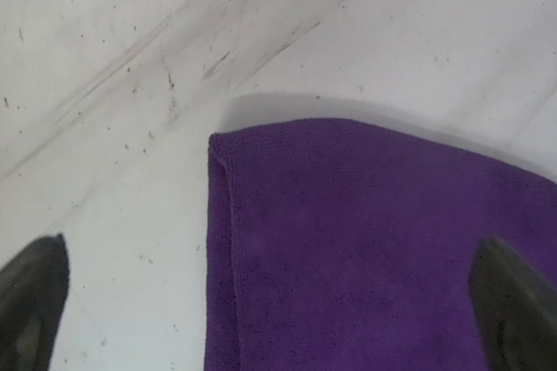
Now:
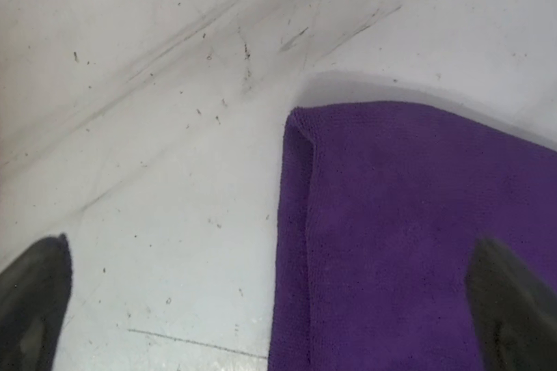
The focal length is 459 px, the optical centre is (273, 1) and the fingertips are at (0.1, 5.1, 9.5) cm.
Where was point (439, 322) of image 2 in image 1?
[374, 344]
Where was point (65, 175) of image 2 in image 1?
out of view
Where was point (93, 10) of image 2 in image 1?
[21, 55]
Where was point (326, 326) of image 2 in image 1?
[255, 358]
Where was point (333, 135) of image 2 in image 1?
[246, 159]
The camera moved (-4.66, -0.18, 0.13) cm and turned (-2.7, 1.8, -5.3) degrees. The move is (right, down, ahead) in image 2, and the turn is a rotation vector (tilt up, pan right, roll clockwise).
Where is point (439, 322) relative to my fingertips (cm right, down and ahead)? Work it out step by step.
Same point in image 1: (374, 344)
Lens distortion: small
With the camera's turn undone = (374, 344) rotated by (2.7, -1.8, 5.3) degrees = (326, 317)
Disparity in x = 326 - 439 = -113 px
Pixels from centre = 326 - 273 = 53 px
Depth = (focal length * move right - pixels from centre * move ahead) / disparity = (459 * (-4.66) - 53 * 0.13) / (-113) = (-2138.94 - 6.89) / (-113) = -2145.83 / (-113) = 19.0 cm
Right of the camera: about 6.9 cm
Down from the camera: about 12.4 cm
Offset = (right, down, depth) - fingertips = (6.9, 12.4, 19.0) - (0.1, 5.1, 9.5) = (6.8, 7.3, 9.5) cm
Is that point where the fingertips would close? no
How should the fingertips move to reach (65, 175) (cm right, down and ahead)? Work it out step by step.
Same point in image 1: out of view, so can't triangulate
Estimated depth: about 21.4 cm
Right of the camera: about -9.7 cm
Down from the camera: about 7.6 cm
Offset = (right, down, depth) - fingertips = (-9.7, 7.6, 21.4) - (0.1, 5.1, 9.5) = (-9.8, 2.5, 11.9) cm
Is that point where the fingertips would close? no
